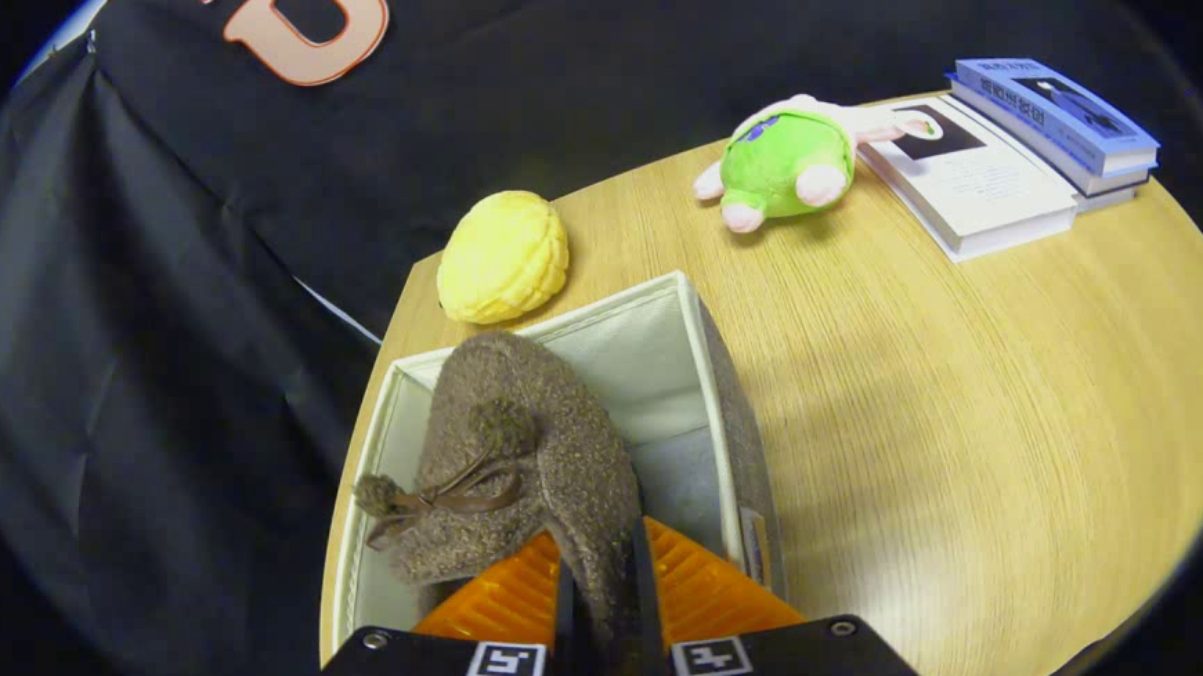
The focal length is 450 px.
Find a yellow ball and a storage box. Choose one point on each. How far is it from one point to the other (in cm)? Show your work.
Yellow ball: at (505, 259), depth: about 42.6 cm
Storage box: at (639, 342), depth: about 22.1 cm
Difference across the image: about 14.3 cm
Depth difference = 42.6 - 22.1 = 20.5 cm
Straight-line distance = sqrt(difference across the image^2 + depth difference^2) = sqrt(14.3^2 + 20.5^2) = 25.0 cm
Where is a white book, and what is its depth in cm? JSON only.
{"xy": [978, 220], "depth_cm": 26.7}
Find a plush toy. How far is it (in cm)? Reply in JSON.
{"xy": [781, 172], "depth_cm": 32.9}
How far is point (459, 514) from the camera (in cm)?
13.4
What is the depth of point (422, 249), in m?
0.80
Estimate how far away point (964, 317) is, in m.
0.27
